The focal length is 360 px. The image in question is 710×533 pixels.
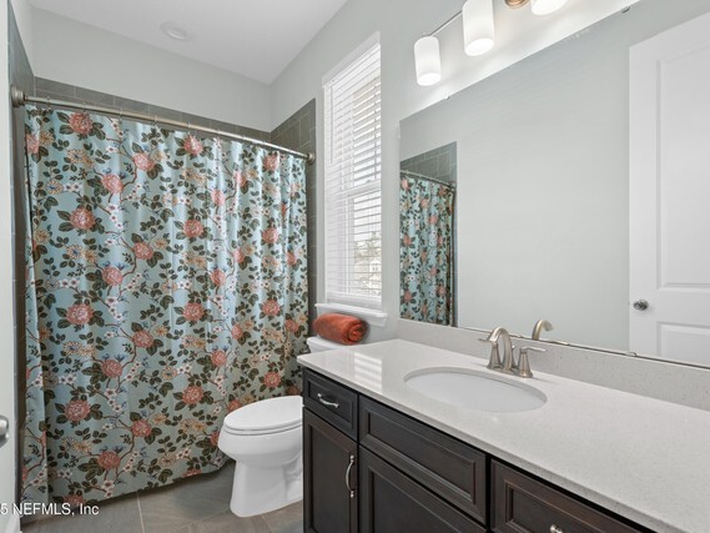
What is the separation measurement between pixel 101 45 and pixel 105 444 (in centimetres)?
240

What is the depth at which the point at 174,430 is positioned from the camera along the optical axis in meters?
2.00

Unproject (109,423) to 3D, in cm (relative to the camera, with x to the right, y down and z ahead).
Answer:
(-125, 80, 184)

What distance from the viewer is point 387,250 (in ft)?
5.91

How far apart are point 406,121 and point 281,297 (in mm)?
1347

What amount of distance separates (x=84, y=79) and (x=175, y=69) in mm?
567

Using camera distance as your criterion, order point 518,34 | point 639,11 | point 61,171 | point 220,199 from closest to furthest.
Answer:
1. point 639,11
2. point 518,34
3. point 61,171
4. point 220,199

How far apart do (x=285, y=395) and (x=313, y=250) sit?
1.01 metres

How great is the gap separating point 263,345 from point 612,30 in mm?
2203

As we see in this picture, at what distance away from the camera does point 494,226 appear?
4.35 feet

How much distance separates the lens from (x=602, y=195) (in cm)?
102

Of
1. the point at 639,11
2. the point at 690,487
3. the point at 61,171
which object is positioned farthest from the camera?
the point at 61,171

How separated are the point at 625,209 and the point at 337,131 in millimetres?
1691

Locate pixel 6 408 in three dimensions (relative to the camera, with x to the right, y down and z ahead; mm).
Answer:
(-1268, 519, 1328)

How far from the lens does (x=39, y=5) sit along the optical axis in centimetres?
210

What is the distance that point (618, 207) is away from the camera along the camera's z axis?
99cm

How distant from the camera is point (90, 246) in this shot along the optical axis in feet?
5.89

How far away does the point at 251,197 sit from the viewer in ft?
7.46

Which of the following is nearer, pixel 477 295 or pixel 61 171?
pixel 477 295

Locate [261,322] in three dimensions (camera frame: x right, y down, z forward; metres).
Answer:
(-0.60, 0.36, 2.30)

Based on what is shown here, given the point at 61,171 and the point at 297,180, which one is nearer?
the point at 61,171

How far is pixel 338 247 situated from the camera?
228cm

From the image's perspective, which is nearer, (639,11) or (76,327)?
(639,11)
